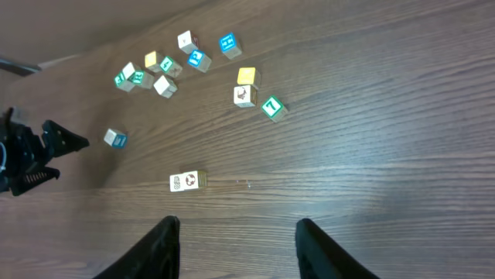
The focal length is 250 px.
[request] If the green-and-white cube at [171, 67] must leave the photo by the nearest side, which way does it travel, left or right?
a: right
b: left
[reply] b
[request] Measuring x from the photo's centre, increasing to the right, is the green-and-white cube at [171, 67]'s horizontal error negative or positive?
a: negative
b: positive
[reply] a
